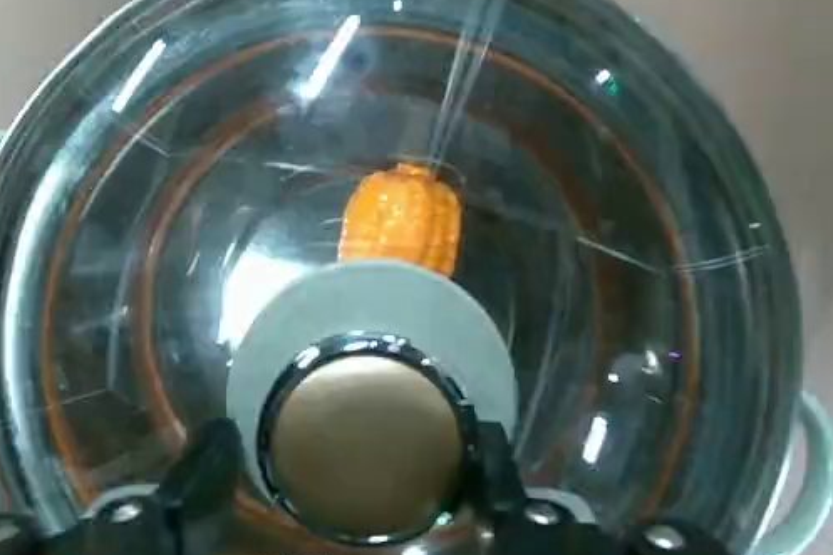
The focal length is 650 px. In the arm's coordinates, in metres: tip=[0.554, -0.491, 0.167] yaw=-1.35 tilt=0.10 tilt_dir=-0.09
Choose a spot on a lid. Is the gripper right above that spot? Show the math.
Lid: at (359, 183)
Spot straight below the gripper: (355, 449)
Offset right in the image ~ 0.000 m
Offset up in the image ~ 0.067 m
Image right, in the arm's axes = (cos(yaw), sin(yaw)) = (cos(-1.35), sin(-1.35)) = (0.219, -0.976)
Image up, in the arm's axes = (-sin(yaw), cos(yaw)) = (0.976, 0.219)
Move = offset right * image right + offset up * image up = 0.000 * (0.219, -0.976) + 0.067 * (0.976, 0.219) = (0.065, 0.015) m
Target = tip + move = (0.554, -0.491) + (0.065, 0.015) = (0.619, -0.476) m
Distance to move = sqrt(0.065**2 + 0.015**2) = 0.067 m
Lined up (within 0.02 m)? 0.067 >= 0.02, so no
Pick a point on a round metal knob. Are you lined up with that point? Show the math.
Round metal knob: at (366, 435)
Spot straight below the gripper: (355, 449)
Offset right in the image ~ 0.004 m
Offset up in the image ~ 0.011 m
Image right, in the arm's axes = (cos(yaw), sin(yaw)) = (cos(-1.35), sin(-1.35)) = (0.219, -0.976)
Image up, in the arm's axes = (-sin(yaw), cos(yaw)) = (0.976, 0.219)
Move = offset right * image right + offset up * image up = 0.004 * (0.219, -0.976) + 0.011 * (0.976, 0.219) = (0.012, -0.001) m
Target = tip + move = (0.554, -0.491) + (0.012, -0.001) = (0.566, -0.492) m
Distance to move = sqrt(0.012**2 + (-0.001)**2) = 0.012 m
Lined up (within 0.02 m)? 0.012 < 0.02, so yes
